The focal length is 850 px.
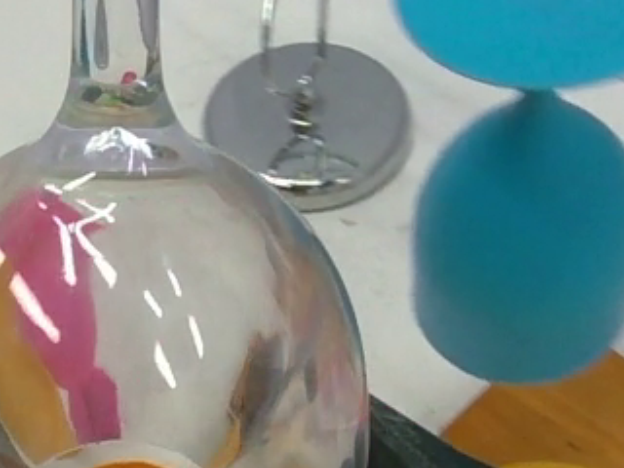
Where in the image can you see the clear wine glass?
[119, 394]

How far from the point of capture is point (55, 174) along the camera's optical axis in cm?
8.9

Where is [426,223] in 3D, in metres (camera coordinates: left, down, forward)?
(-0.038, -0.003, 0.311)

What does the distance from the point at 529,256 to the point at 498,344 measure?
0.131 ft

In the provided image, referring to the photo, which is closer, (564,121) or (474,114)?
(564,121)

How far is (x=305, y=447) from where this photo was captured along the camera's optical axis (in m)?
0.094

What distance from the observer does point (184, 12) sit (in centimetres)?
71.3

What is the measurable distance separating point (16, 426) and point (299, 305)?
1.29 inches

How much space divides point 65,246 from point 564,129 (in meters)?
0.214

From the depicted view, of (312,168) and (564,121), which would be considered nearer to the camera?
(564,121)

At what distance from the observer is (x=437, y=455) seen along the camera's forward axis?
110mm

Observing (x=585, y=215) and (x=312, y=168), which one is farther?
(x=312, y=168)

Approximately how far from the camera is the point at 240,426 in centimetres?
8.8

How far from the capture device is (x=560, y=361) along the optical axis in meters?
0.309

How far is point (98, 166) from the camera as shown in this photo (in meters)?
0.089

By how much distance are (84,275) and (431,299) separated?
245mm

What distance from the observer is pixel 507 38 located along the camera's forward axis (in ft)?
0.709

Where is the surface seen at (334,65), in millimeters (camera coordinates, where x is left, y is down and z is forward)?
(-13, -124, 652)
